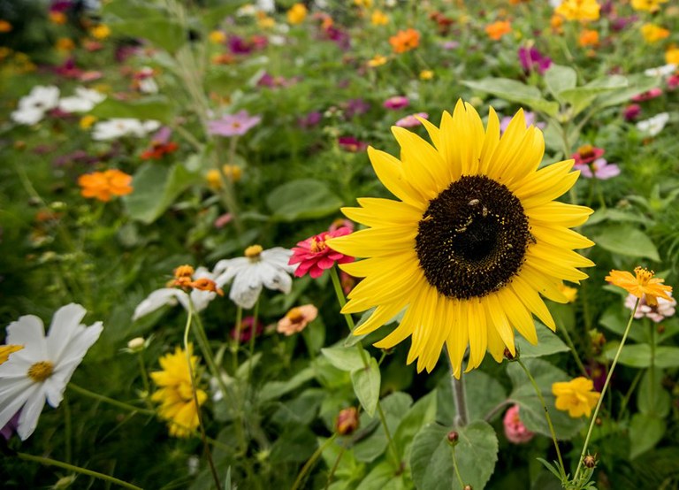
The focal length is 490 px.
farther from camera (the green leaf near [514, 93] vs the sunflower): The green leaf
range to the flower center disc near [472, 238]: 0.270 metres
measured depth of the spot at pixel [20, 397]: 0.283 metres
